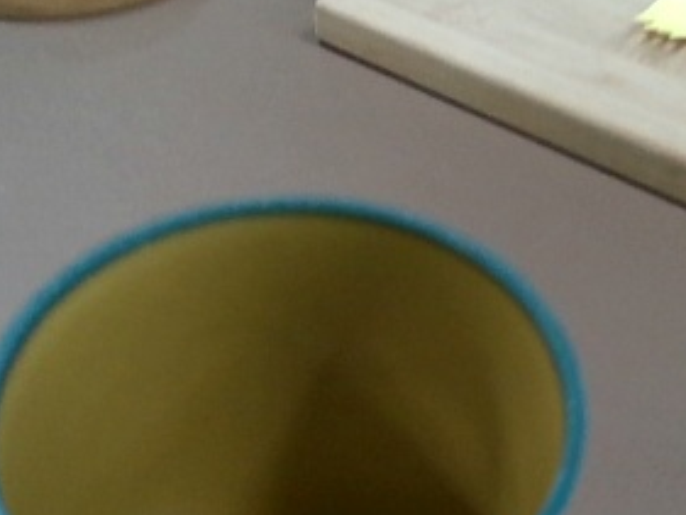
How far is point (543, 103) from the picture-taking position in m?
0.34

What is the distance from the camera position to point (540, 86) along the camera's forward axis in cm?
34.7

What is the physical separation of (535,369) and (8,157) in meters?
0.25

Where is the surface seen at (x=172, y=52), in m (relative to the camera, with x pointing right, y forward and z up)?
(-0.068, 0.397, 0.080)

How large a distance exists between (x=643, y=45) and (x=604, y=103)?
0.05 m

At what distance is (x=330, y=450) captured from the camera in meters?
0.20

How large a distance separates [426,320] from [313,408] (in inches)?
1.44

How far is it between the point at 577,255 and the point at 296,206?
0.535ft

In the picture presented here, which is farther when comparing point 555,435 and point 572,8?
point 572,8

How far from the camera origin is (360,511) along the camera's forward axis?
20.7 centimetres

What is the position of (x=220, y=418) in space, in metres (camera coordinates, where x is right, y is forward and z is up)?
(-0.024, 0.185, -0.032)

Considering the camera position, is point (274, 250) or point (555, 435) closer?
point (555, 435)

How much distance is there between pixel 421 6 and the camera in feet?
1.29

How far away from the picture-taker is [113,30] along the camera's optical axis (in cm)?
41.1

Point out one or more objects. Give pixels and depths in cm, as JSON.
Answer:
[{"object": "cup", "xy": [289, 406], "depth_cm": 18.9}]

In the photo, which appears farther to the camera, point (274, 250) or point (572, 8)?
point (572, 8)

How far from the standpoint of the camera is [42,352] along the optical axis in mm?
145

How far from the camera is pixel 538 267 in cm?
29.5
